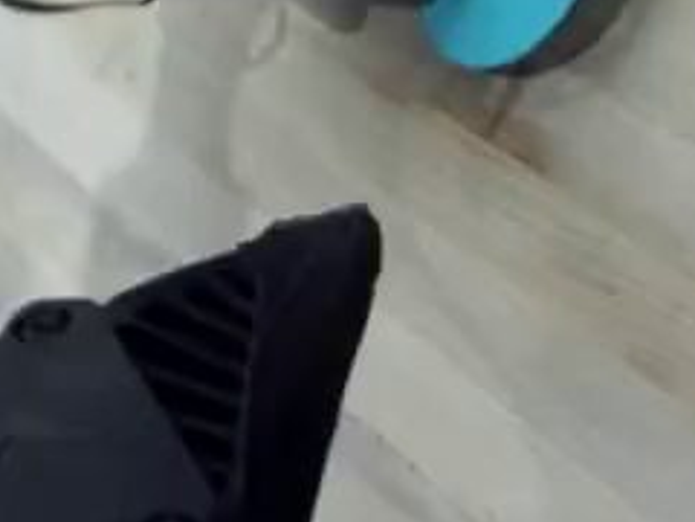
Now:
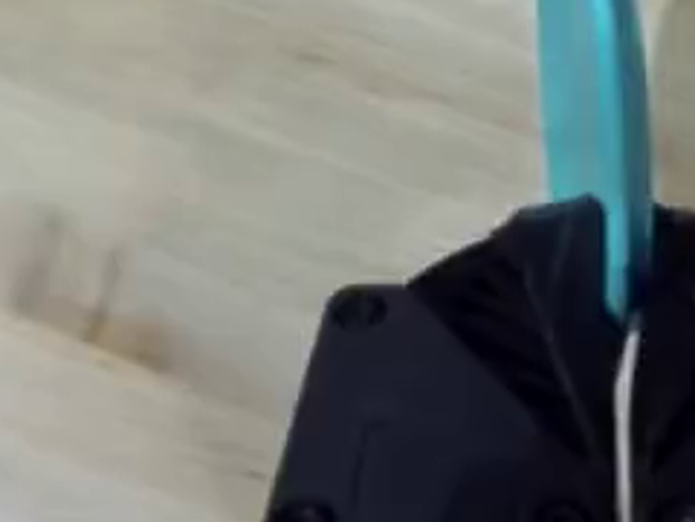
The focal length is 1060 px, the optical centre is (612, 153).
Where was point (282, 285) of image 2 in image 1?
[664, 108]
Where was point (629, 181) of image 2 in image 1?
moved
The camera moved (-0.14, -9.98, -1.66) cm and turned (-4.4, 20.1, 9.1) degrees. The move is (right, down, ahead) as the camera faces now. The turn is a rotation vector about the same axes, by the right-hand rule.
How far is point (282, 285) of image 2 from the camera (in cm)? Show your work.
In image 1: (664, 108)
Lens distortion: small
Without the rotation = (664, 108) rotated by (4.4, -20.1, -9.1) degrees = (267, 44)
Disparity in y = 44 − 285 = -241 px
Pixels from centre = 44 − 153 = -109 px
Depth = (focal length × move down − pixels from centre × move ahead) / disparity = (1060 × (-9.98) − (-109) × (-1.66)) / (-241) = (-10578.8 − 180.94) / (-241) = -10759.74 / (-241) = 44.6 cm
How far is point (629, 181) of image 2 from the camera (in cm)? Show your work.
In image 1: it moved, so can't triangulate
Depth ≈ 17.6 cm
